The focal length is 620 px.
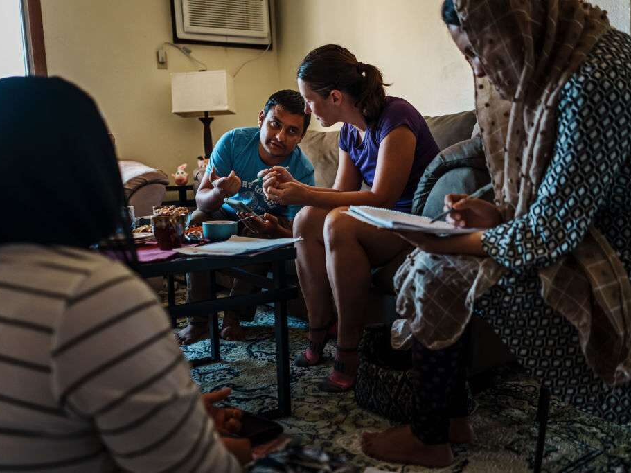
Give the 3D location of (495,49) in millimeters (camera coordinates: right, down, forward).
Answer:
(356, -370, 1216)

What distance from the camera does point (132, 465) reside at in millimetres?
574

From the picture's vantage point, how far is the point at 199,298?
2.39m

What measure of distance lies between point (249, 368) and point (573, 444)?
105 centimetres

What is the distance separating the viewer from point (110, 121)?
4.08m

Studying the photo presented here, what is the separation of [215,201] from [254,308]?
1.67 feet

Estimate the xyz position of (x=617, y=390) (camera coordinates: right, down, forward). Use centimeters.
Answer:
(57, 29, 116)

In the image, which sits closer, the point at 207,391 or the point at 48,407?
the point at 48,407

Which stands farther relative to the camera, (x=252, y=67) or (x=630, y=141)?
(x=252, y=67)

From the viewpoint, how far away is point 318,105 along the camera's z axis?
2086 millimetres

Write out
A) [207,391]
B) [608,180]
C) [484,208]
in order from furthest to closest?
[207,391] → [484,208] → [608,180]

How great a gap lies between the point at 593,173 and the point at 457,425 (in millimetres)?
718

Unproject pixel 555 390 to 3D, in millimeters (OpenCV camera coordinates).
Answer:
(463, 296, 1184)

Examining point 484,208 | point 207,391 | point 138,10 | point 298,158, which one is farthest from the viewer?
point 138,10

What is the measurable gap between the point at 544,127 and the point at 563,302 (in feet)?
1.09

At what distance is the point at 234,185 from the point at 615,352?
4.93 feet

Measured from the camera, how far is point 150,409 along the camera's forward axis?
0.55m

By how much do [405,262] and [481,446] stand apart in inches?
19.1

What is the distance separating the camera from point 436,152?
2098mm

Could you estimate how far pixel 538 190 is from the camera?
1.19m

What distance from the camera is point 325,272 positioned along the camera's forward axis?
6.59ft

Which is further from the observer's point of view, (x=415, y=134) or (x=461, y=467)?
(x=415, y=134)

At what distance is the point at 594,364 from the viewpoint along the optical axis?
1.16 metres
